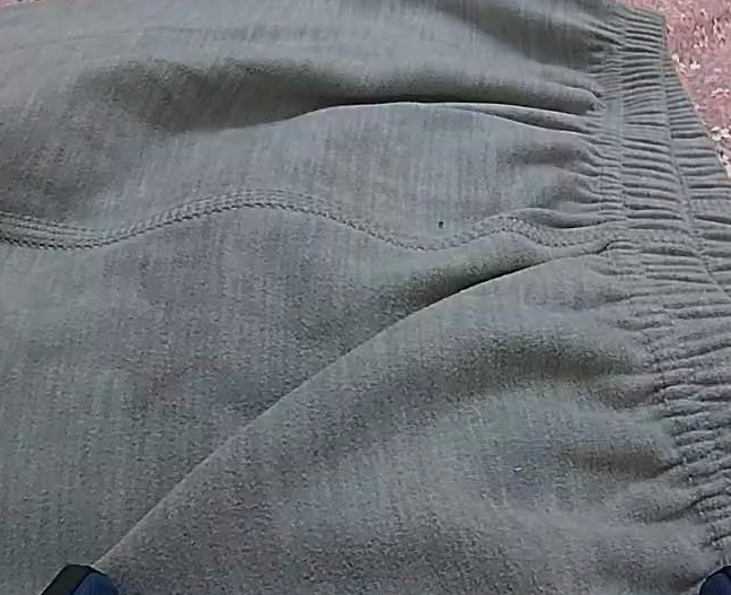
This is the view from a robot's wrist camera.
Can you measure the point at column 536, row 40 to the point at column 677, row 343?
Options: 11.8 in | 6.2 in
6.2 in
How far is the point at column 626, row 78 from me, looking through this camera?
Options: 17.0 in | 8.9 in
8.9 in
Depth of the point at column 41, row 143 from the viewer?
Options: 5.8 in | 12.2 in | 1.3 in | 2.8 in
5.8 in
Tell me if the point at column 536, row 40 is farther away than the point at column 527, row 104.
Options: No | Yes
Yes
